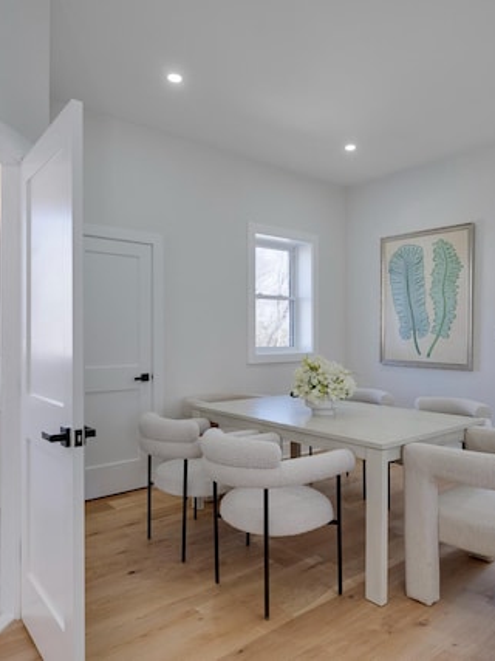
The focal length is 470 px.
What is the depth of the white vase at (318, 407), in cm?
298.3
